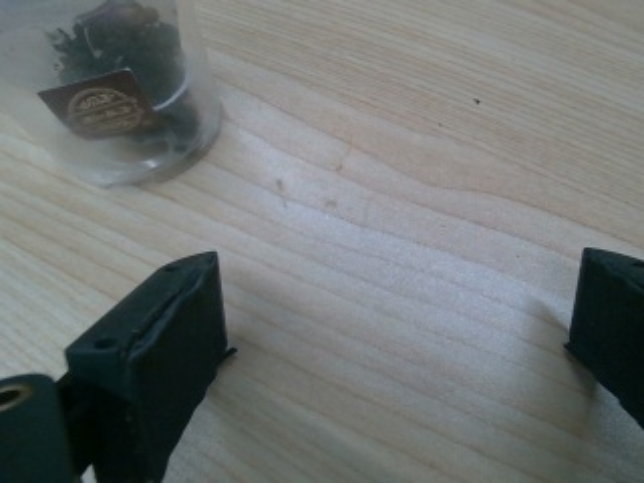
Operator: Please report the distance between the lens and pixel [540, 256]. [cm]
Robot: 10.8 centimetres
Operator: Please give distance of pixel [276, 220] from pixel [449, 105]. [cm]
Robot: 6.6 centimetres
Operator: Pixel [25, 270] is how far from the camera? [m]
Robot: 0.118 metres
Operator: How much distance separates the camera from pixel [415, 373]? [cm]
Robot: 9.7 centimetres
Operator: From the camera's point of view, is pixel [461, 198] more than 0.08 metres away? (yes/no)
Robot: Yes
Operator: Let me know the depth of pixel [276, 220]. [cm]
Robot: 11.9 centimetres
